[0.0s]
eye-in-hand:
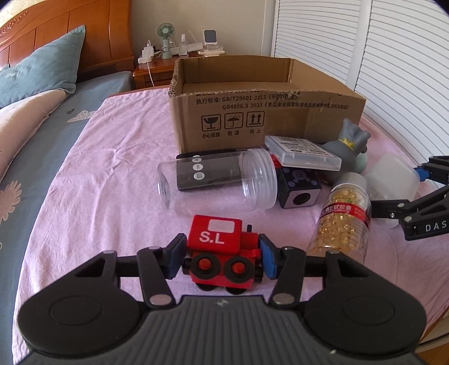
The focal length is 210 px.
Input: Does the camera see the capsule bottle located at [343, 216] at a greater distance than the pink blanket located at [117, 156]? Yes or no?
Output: No
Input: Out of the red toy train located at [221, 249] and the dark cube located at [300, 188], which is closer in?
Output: red toy train
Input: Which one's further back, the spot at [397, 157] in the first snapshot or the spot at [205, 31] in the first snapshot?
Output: spot at [205, 31] in the first snapshot
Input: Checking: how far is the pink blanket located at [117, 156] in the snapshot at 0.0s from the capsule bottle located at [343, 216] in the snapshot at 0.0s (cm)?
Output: 25.3
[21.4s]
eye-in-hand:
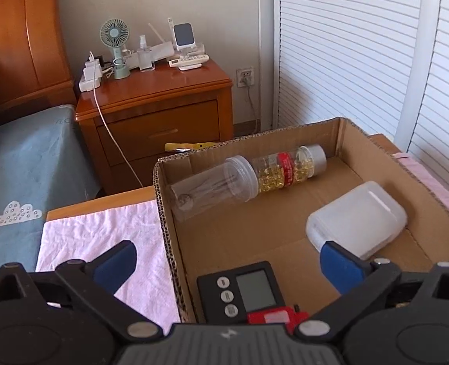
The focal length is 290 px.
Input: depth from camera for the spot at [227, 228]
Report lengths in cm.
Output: 31.6
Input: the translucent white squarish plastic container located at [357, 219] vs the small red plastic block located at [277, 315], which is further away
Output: translucent white squarish plastic container
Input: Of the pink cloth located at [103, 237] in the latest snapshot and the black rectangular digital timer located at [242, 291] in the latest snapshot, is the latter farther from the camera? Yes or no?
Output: No
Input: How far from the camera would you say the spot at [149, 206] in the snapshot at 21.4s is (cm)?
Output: 36.1
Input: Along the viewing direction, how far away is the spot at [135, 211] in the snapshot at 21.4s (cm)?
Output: 35.6
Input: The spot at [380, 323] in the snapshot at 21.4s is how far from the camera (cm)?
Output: 5.6
